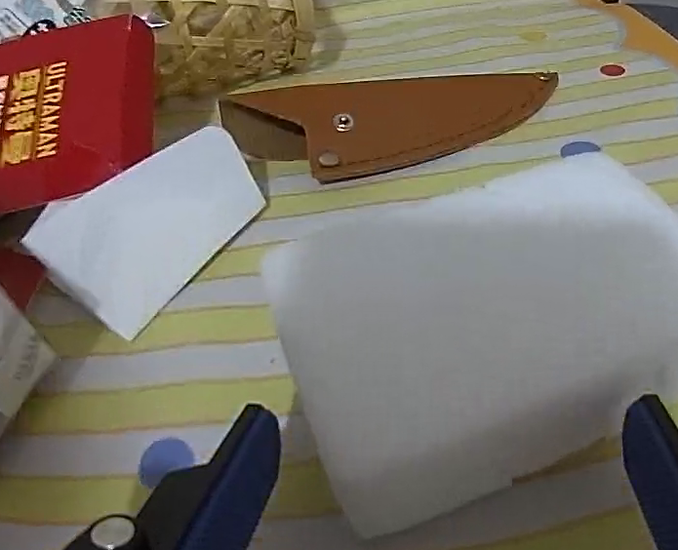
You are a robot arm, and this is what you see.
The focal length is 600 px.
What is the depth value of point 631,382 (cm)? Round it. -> 11 cm
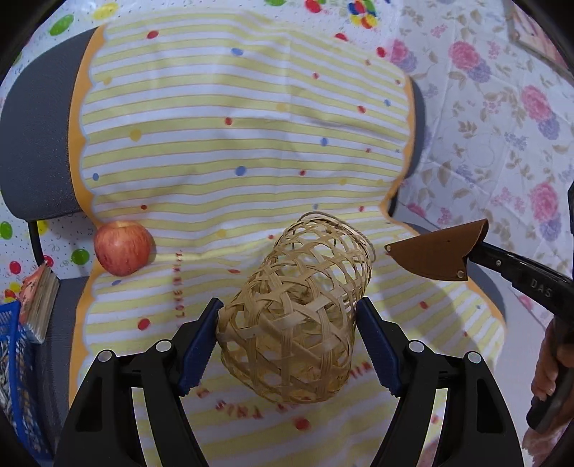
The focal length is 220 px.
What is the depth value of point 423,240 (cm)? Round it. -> 19 cm
